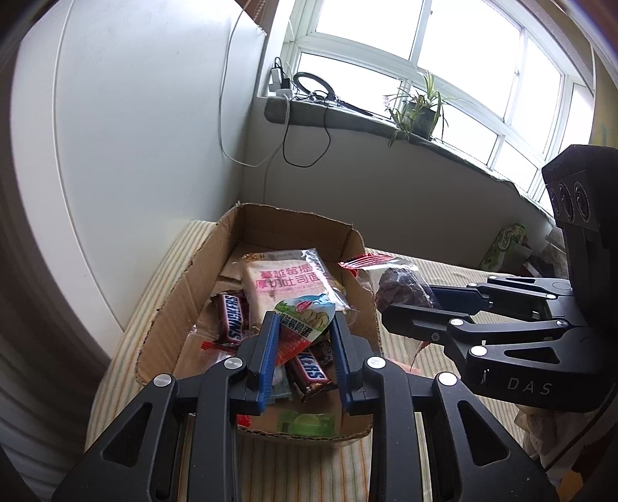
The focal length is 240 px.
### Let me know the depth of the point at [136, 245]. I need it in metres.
0.215 metres

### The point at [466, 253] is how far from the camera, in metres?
0.890 metres

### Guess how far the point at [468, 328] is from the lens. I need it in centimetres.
8.6 centimetres

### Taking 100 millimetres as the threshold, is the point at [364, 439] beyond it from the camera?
Yes

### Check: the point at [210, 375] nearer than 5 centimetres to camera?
No

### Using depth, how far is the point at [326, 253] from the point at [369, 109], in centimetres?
128.7 centimetres

